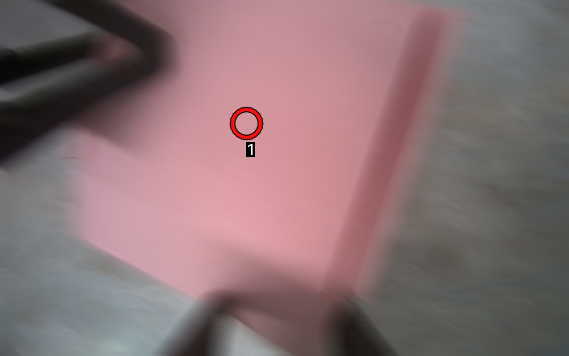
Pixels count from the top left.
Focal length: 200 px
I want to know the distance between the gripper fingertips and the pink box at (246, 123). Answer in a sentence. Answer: Distance from the claw tips to the pink box at (246, 123) is estimated at 7.8 cm.
